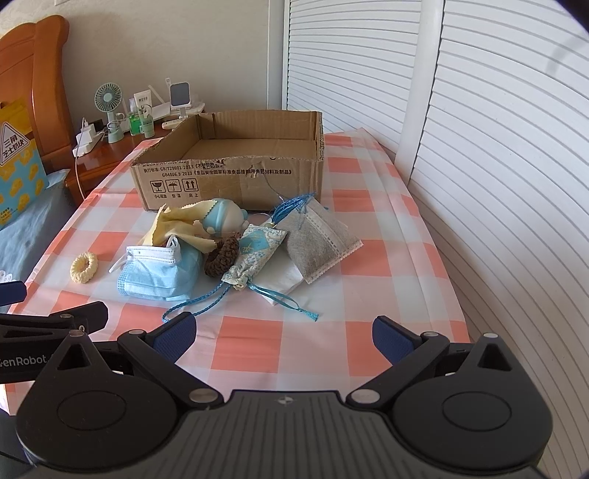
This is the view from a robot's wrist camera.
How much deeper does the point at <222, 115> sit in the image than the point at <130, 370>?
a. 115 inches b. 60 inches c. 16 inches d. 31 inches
c. 16 inches
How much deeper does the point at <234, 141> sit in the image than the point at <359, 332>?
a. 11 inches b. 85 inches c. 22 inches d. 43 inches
a. 11 inches
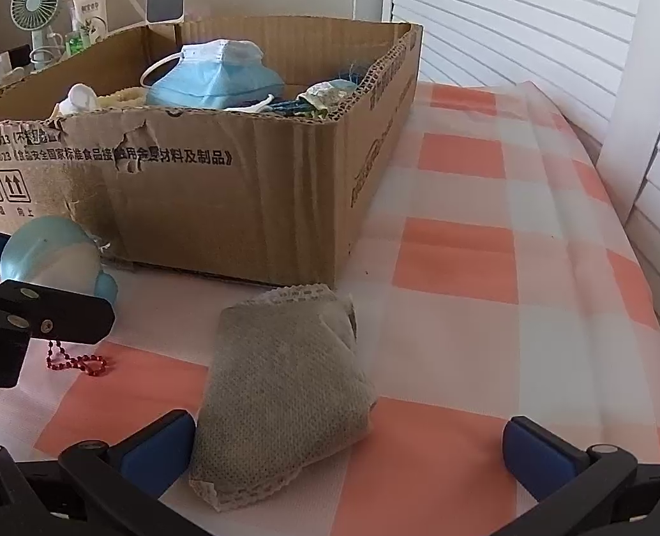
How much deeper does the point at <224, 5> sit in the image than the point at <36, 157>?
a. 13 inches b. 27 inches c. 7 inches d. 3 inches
b. 27 inches
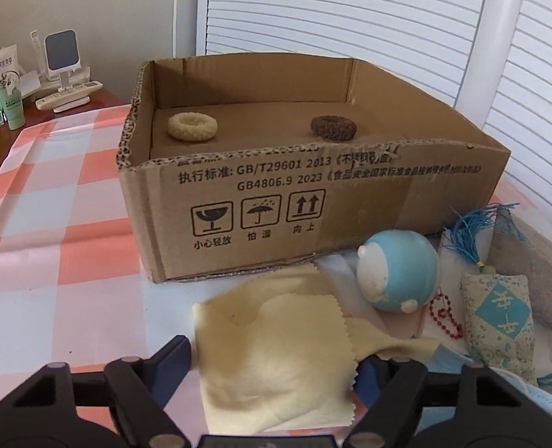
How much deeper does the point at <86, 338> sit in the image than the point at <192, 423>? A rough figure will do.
1 inch
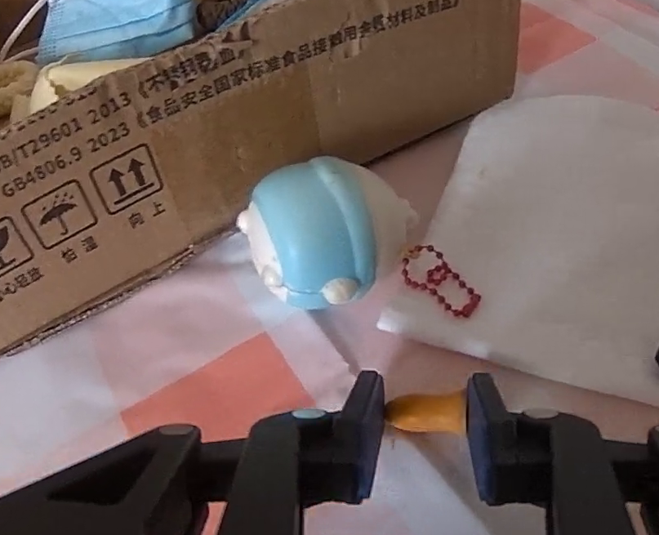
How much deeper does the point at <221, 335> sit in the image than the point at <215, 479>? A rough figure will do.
4 inches
